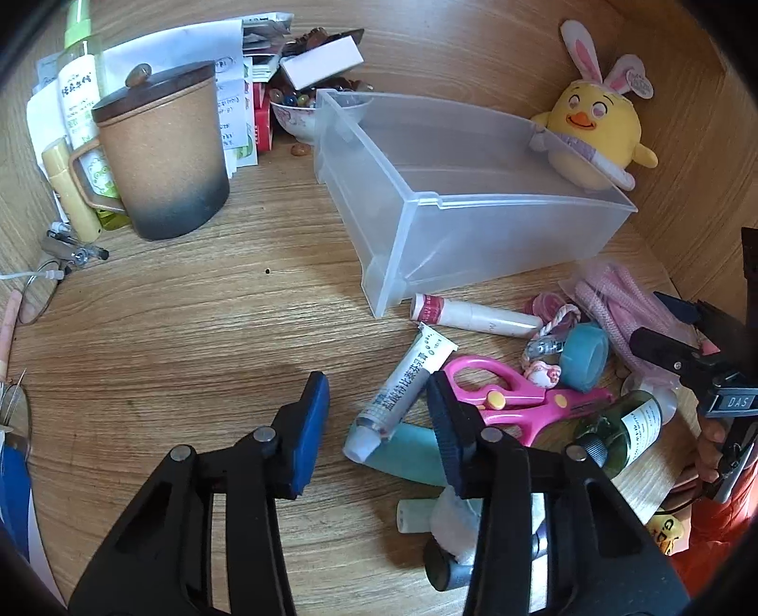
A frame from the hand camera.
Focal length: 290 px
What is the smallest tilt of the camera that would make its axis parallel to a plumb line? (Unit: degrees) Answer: ~35°
